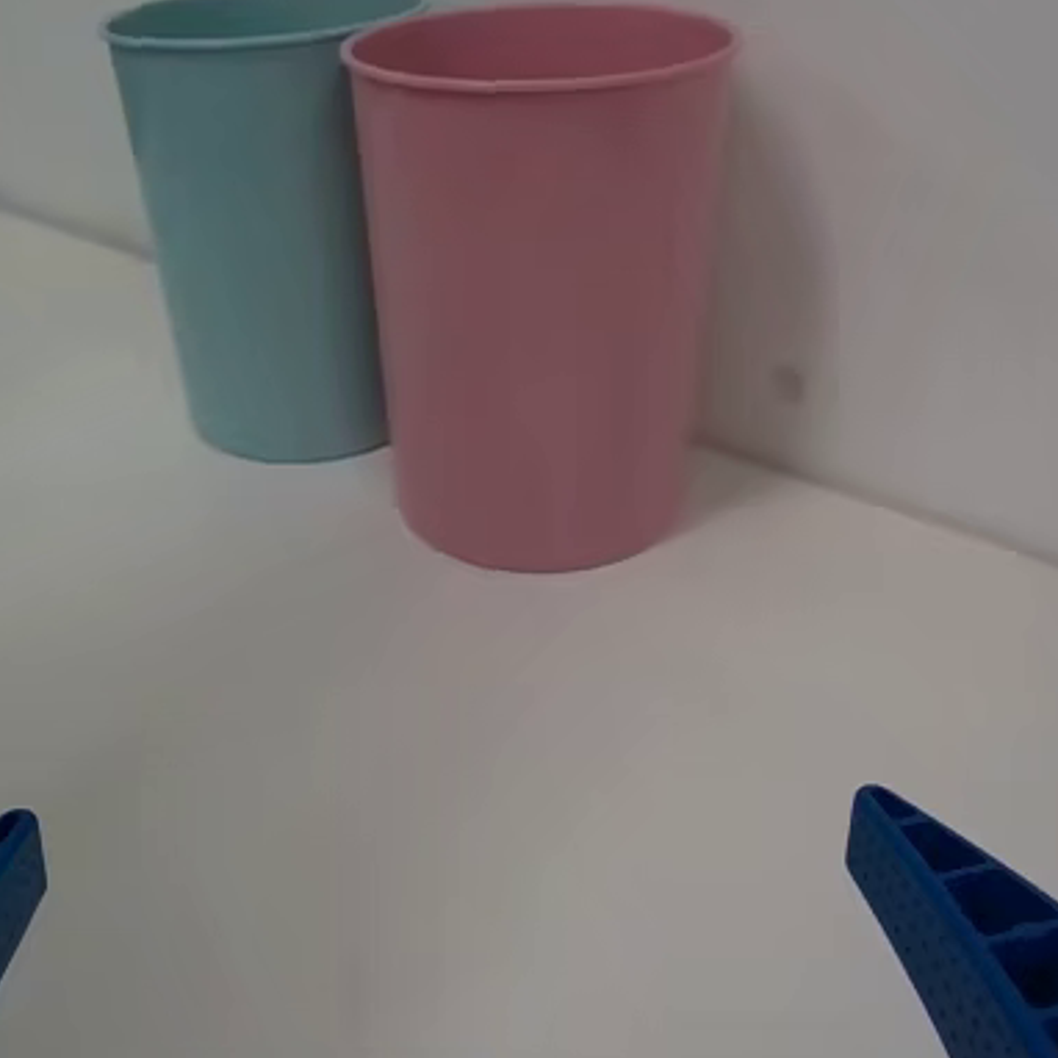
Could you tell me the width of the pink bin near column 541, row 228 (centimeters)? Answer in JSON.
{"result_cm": 14.0}
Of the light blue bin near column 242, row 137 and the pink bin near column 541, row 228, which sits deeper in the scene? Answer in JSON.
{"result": "light blue bin"}
